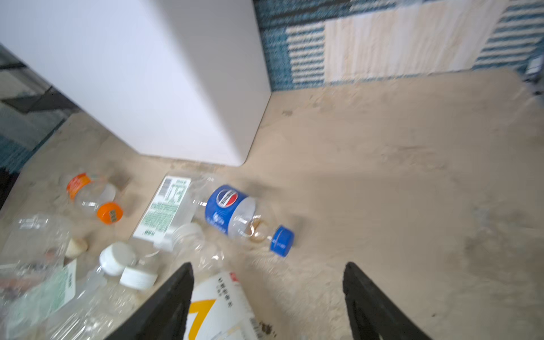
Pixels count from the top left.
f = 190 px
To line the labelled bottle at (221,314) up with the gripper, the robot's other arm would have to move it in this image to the right.
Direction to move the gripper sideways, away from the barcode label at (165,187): right.
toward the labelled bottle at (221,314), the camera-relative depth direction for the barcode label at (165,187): closer
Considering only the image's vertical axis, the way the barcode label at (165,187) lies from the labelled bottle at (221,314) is up.
